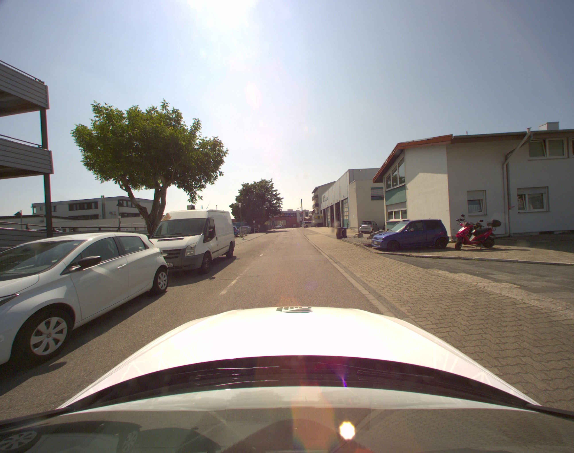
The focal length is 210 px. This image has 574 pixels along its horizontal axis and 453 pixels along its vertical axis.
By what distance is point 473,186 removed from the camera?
460 inches

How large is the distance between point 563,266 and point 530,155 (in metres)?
9.97

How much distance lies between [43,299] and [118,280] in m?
1.20

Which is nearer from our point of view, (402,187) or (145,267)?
(145,267)

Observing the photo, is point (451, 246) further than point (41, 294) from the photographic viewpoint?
Yes

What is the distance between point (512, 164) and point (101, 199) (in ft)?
252

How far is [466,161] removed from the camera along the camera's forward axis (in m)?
11.6

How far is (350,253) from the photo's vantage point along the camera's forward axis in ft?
32.1

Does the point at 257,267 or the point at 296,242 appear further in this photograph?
the point at 296,242

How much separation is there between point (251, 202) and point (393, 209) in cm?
3527

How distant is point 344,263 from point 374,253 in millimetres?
2434

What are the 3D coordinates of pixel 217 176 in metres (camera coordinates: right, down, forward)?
(-5.04, -3.28, 14.78)

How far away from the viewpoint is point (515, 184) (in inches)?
459

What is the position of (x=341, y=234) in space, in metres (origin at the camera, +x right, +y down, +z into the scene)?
(4.23, 0.78, 18.09)

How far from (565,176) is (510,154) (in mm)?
3588

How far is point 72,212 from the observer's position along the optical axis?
5889 centimetres

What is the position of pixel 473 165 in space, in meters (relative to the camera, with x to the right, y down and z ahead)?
(9.88, -3.22, 11.65)

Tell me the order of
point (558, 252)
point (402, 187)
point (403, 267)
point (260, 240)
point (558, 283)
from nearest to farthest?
point (558, 283), point (403, 267), point (558, 252), point (402, 187), point (260, 240)

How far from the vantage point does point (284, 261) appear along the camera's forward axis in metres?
8.89

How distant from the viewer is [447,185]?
11748 mm

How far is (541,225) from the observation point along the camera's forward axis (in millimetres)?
11680

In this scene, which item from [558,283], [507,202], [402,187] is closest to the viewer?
[558,283]

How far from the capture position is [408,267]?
6375 millimetres
